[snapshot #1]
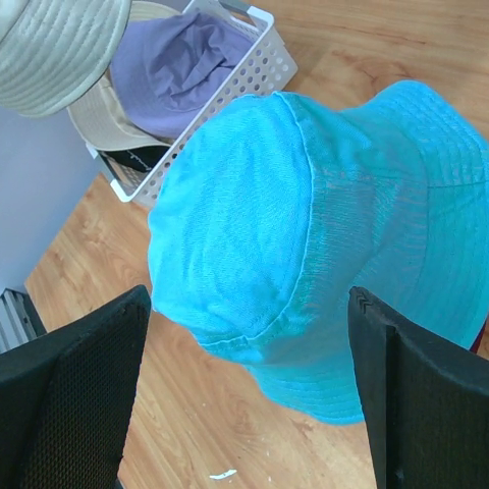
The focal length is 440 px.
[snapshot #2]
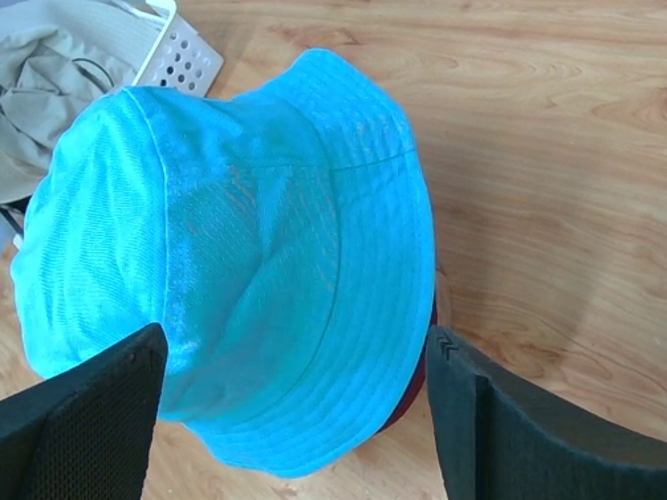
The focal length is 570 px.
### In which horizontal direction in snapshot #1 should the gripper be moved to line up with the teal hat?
right

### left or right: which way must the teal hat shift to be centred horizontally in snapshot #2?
right

